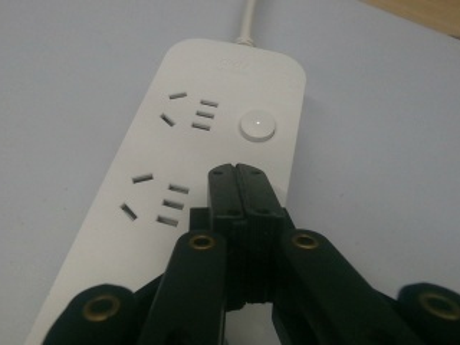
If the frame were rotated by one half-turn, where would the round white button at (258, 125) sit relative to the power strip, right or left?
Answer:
left
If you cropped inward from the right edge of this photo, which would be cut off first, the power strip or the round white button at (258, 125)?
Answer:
the round white button
